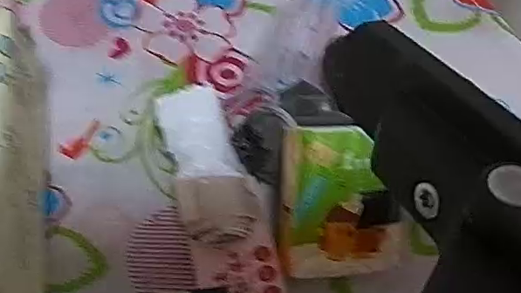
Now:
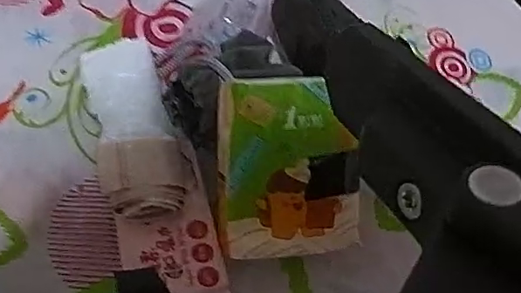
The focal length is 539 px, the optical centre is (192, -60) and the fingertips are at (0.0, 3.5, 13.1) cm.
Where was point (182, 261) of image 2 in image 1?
[250, 280]
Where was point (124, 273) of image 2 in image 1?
[199, 291]
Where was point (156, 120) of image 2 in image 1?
[226, 160]
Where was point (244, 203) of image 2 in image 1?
[306, 231]
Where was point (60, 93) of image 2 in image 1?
[132, 132]
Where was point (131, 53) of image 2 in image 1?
[203, 99]
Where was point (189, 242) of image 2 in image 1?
[256, 264]
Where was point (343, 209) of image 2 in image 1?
[387, 236]
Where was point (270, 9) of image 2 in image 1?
[321, 61]
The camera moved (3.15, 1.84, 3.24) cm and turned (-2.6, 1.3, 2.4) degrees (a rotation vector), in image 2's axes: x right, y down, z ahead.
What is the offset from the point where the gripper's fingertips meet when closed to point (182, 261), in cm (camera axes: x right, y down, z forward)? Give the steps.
Same point in image 1: (250, 280)
Lens distortion: too large to triangulate
Depth by eye: about 18.6 cm
Right of the camera: about -0.4 cm
Down from the camera: about 12.7 cm
From the fingertips = (right, down, depth) - fingertips = (-0.4, 12.7, 18.6) - (0.0, 3.5, 13.1) = (-0.4, 9.2, 5.5) cm
Would the fingertips close on that exact spot? no
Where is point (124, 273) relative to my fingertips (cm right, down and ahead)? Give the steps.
Same point in image 1: (199, 291)
Lens distortion: too large to triangulate
Depth by eye: about 18.1 cm
Right of the camera: about -2.7 cm
Down from the camera: about 13.1 cm
From the fingertips = (right, down, depth) - fingertips = (-2.7, 13.1, 18.1) - (0.0, 3.5, 13.1) = (-2.7, 9.6, 5.0) cm
Would the fingertips close on that exact spot? no
